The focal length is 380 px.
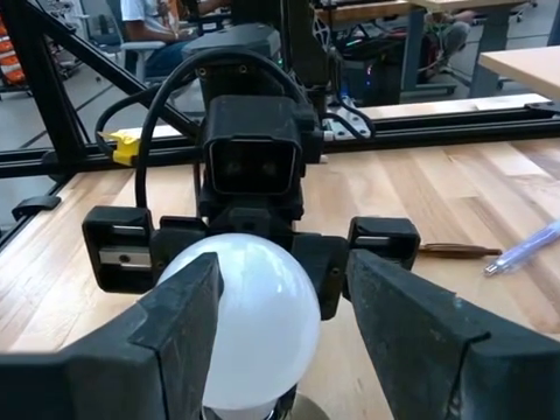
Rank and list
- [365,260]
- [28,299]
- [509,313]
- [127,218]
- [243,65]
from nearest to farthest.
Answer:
1. [365,260]
2. [127,218]
3. [243,65]
4. [509,313]
5. [28,299]

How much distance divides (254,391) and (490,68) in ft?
3.187

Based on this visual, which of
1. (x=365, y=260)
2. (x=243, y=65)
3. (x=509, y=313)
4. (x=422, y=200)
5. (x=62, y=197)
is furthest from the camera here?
(x=62, y=197)

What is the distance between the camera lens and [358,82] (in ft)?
8.023

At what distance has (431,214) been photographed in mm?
399

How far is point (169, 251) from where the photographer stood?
0.188 metres

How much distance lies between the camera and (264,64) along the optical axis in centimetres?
21.4

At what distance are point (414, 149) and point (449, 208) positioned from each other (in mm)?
153

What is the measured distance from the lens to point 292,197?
211 millimetres

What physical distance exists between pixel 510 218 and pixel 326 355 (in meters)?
0.247

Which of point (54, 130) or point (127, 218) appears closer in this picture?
point (127, 218)

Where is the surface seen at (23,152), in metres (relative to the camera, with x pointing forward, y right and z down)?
(0.580, -0.414, -0.093)

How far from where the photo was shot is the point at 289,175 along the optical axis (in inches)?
7.82

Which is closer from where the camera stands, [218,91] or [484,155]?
[218,91]

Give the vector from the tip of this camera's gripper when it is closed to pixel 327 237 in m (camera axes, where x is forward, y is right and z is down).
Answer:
(0.082, 0.020, -0.005)

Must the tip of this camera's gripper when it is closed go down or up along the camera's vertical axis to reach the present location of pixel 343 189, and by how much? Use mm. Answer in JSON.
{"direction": "up", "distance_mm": 43}

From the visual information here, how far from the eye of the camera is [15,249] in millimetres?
397

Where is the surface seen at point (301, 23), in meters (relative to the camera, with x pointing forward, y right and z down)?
(0.424, 0.023, -0.208)

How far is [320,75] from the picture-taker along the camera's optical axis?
0.474 m

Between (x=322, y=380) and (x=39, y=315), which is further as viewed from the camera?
(x=39, y=315)

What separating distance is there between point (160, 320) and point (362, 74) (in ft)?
8.441

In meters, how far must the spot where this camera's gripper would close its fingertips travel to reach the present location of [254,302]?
0.018

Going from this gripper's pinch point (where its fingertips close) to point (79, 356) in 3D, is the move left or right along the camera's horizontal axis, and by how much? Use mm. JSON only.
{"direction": "left", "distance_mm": 22}

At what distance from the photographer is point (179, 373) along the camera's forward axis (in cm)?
6.6

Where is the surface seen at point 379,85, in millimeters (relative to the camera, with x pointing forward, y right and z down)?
(2453, 627, -790)

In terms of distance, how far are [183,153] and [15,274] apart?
0.891 feet

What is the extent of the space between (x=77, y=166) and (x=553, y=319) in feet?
1.926
